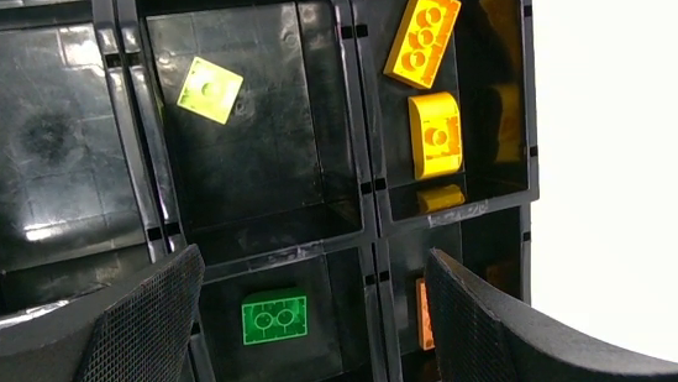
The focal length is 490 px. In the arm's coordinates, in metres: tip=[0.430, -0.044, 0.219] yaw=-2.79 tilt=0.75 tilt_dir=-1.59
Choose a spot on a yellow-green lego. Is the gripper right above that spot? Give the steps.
Yellow-green lego: at (210, 90)
Going straight down, the gripper lands at: (232, 167)
Offset right in the picture ≈ -0.015 m
Offset up in the picture ≈ 0.052 m
Picture right, in the arm's axes = (cos(yaw), sin(yaw)) = (cos(-2.79), sin(-2.79)) = (-0.939, -0.344)
Picture up, in the arm's axes = (-sin(yaw), cos(yaw)) = (0.344, -0.939)
Move = offset right × picture right + offset up × picture up = -0.015 × (-0.939, -0.344) + 0.052 × (0.344, -0.939) = (0.032, -0.044) m
New position = tip + move = (0.430, -0.044) + (0.032, -0.044) = (0.462, -0.088) m
Length of the move = √(0.032² + (-0.044)²) = 0.054 m
Lined up (within 0.02 m)? 0.054 ≥ 0.02, so no
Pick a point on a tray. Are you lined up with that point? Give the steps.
Tray: at (368, 195)
Going straight down, the gripper lands at: (232, 167)
Offset right in the picture ≈ 0.070 m
Offset up in the picture ≈ -0.009 m
Picture right, in the arm's axes = (cos(yaw), sin(yaw)) = (cos(-2.79), sin(-2.79)) = (-0.939, -0.344)
Picture up, in the arm's axes = (-sin(yaw), cos(yaw)) = (0.344, -0.939)
Move = offset right × picture right + offset up × picture up = 0.070 × (-0.939, -0.344) + (-0.009) × (0.344, -0.939) = (-0.069, -0.016) m
New position = tip + move = (0.430, -0.044) + (-0.069, -0.016) = (0.361, -0.060) m
Length of the move = √((-0.069)² + (-0.016)²) = 0.071 m
Lined up (within 0.02 m)? 0.071 ≥ 0.02, so no
